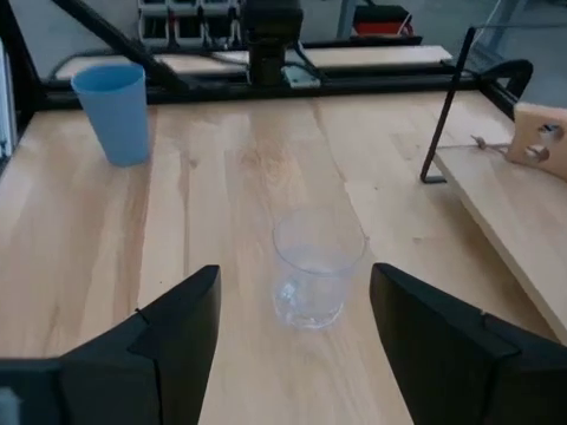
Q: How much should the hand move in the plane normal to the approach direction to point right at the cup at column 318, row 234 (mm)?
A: 42 millimetres to the right / 78 millimetres down
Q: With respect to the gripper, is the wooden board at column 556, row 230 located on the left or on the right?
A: right
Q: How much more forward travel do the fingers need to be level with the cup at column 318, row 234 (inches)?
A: 8.3 inches
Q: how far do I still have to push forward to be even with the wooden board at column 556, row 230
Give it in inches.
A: 9.1 inches
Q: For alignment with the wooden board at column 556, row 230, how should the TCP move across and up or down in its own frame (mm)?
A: 269 millimetres to the right / 83 millimetres down
